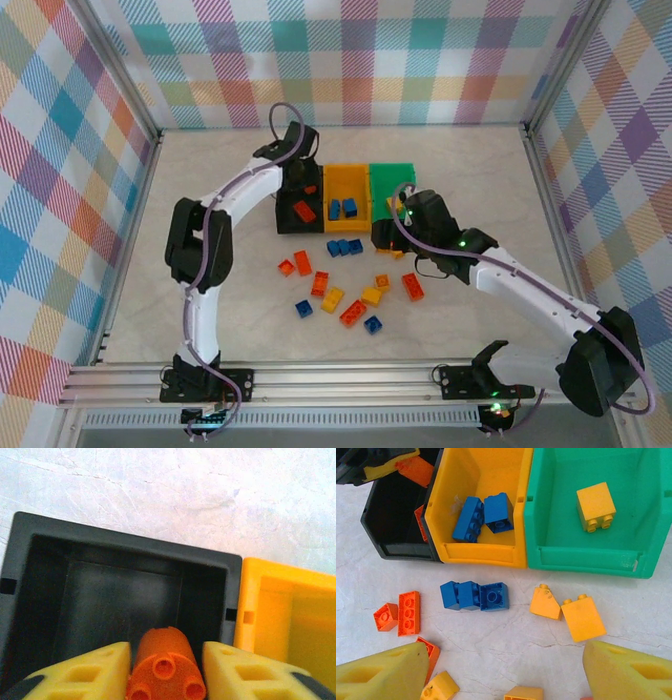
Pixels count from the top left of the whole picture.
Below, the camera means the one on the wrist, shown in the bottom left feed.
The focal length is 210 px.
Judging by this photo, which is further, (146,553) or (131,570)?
(131,570)

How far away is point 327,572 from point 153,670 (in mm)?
245

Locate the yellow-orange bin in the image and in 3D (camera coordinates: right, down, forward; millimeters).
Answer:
(273, 605), at (110, 31, 207)

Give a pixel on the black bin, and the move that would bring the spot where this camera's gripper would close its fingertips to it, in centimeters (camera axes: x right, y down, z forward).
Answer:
(31, 553), offset (-6.4, -4.5, 0.4)

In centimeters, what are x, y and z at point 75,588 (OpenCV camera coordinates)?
(-7.3, 1.1, 16.8)

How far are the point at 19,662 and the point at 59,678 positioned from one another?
6.2 centimetres

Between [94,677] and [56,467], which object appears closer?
[94,677]

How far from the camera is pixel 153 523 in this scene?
19.0 centimetres

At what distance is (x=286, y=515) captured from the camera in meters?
0.225

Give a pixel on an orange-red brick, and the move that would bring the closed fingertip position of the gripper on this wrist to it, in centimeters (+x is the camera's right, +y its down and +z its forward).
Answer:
(165, 666), offset (-0.1, 0.3, -0.7)

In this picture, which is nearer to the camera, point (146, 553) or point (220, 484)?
point (146, 553)

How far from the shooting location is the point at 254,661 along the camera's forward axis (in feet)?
0.231

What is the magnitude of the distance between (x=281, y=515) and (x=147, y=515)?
0.485 ft

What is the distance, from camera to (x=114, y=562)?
15.7 centimetres

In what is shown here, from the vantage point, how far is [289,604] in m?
0.211

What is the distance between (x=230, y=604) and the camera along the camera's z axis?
116 millimetres

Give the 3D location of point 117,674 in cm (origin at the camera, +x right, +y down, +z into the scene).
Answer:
(-1.6, 3.4, 7.1)

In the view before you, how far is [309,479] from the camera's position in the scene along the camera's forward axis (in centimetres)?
23.6

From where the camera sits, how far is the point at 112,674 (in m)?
0.066

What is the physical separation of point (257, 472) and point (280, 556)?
94 mm
